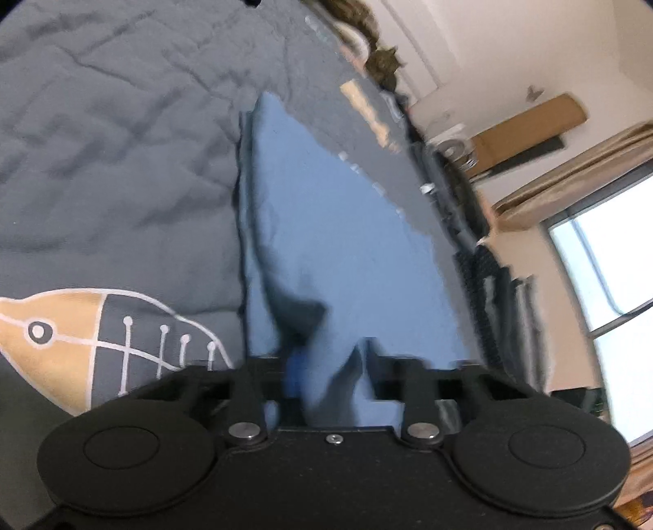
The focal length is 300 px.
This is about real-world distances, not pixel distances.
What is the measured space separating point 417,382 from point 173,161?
15.5 centimetres

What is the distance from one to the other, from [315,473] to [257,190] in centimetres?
15.1

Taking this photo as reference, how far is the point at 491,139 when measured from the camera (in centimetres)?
170.9

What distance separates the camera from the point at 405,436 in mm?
60

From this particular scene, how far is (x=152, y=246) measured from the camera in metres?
0.12

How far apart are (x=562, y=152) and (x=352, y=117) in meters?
1.74

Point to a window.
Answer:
(612, 265)

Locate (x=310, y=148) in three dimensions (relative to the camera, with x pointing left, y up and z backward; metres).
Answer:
(0.018, 0.096, -0.231)

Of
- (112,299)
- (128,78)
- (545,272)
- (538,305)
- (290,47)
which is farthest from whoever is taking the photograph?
(545,272)

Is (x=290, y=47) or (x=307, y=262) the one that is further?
(x=290, y=47)

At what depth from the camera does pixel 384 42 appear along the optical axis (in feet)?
4.09

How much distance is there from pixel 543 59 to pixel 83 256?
7.797ft

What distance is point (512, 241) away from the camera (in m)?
1.73

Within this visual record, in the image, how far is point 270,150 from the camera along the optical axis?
0.18m

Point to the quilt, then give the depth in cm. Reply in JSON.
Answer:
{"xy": [122, 142], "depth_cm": 11.4}

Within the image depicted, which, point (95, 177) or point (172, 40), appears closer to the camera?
point (95, 177)

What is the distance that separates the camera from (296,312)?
151mm

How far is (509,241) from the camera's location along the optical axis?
1.74m

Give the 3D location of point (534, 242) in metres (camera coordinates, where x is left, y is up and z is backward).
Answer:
(-1.282, 0.168, -1.636)
